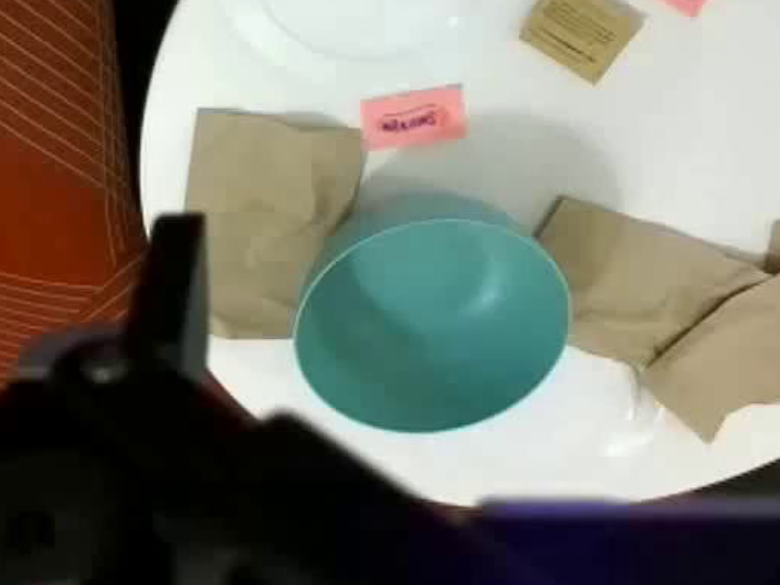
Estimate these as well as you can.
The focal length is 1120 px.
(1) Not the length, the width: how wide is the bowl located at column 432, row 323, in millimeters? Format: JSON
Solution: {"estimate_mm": 163}
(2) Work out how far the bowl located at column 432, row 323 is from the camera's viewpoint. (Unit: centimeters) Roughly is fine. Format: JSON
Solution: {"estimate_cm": 75}
